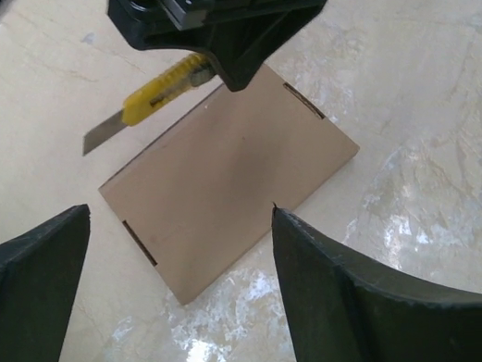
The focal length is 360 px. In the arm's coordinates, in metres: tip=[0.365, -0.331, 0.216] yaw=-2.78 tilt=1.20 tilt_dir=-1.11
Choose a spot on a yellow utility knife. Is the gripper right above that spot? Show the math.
Yellow utility knife: pixel (194, 69)
Where the gripper would land: (232, 251)
Gap right in the picture ≈ 0.001 m
Gap up in the picture ≈ 0.084 m
Picture right, in the arm's axes = (cos(yaw), sin(yaw)) = (cos(-2.78), sin(-2.78)) = (-0.935, -0.354)
Picture up, in the arm's axes = (-sin(yaw), cos(yaw)) = (0.354, -0.935)
Move = gap right × picture right + gap up × picture up = 0.001 × (-0.935, -0.354) + 0.084 × (0.354, -0.935) = (0.029, -0.079) m
Goal = tip + move = (0.365, -0.331) + (0.029, -0.079) = (0.394, -0.410) m
Length of the move = √(0.029² + (-0.079)²) = 0.084 m
Lined up (within 0.02 m)? 0.084 ≥ 0.02, so no
